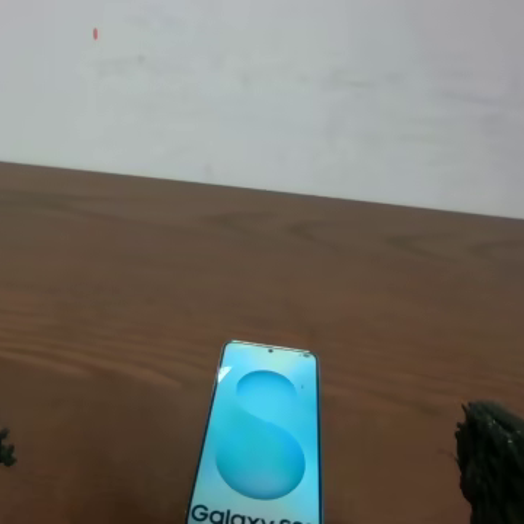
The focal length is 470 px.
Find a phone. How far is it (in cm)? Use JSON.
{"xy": [256, 481], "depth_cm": 25.2}
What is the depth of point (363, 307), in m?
0.413
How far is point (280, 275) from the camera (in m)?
0.445
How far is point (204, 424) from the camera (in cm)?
29.4
